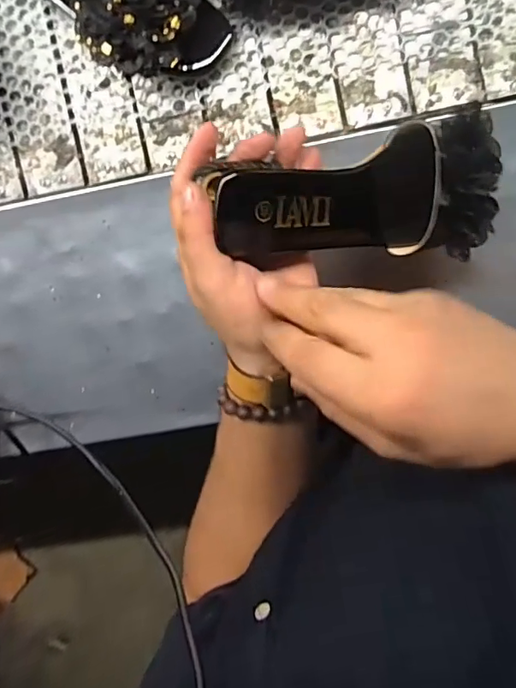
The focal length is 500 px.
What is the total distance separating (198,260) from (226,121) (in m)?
0.230

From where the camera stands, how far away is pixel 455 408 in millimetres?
225

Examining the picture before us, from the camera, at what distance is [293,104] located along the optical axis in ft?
1.448

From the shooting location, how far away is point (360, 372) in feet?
0.782

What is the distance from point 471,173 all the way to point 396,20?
7.89 inches

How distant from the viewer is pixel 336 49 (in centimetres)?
41.6

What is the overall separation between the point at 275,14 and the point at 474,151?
245 mm

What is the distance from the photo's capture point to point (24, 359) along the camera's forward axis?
1.761 feet

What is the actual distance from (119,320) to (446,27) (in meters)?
0.418

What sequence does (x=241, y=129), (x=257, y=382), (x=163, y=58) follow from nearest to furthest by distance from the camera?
(x=257, y=382) → (x=163, y=58) → (x=241, y=129)

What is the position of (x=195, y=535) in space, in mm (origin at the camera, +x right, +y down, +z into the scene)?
(-45, 148, 459)

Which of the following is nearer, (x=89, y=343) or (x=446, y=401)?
(x=446, y=401)

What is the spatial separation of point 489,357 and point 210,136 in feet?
0.709

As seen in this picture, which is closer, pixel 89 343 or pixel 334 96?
pixel 334 96

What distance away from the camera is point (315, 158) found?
1.084 feet

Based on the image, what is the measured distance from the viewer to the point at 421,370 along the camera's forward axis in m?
0.226

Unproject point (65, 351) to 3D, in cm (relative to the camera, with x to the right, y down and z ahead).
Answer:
(-18.4, -0.1, 52.8)

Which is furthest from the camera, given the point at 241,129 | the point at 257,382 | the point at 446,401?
the point at 241,129

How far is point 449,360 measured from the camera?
227mm

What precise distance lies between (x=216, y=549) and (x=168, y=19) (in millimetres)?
431

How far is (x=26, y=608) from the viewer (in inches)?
67.82

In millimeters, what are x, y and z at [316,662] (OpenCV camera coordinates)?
(34, 158, 292)

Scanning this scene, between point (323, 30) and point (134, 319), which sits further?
point (134, 319)
